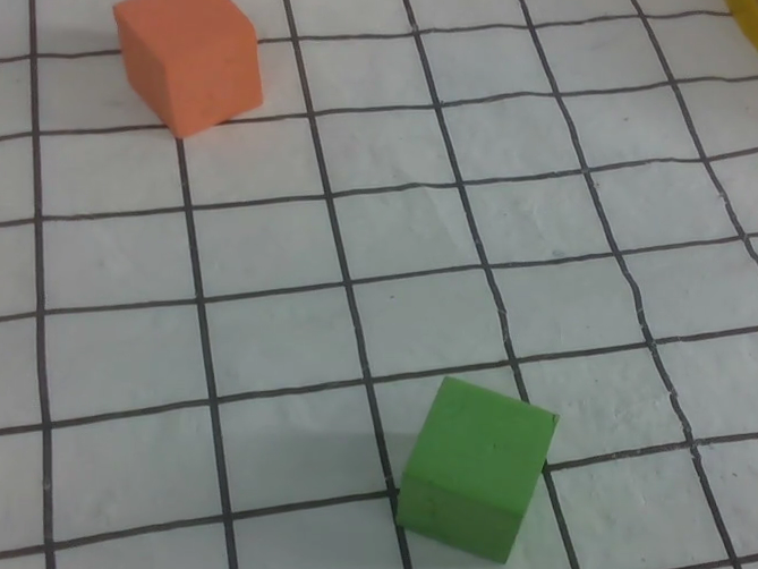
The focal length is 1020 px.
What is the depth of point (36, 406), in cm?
30.6
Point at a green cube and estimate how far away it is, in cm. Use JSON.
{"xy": [476, 467], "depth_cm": 27.0}
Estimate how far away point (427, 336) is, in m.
0.334
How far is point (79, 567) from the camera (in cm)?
28.1
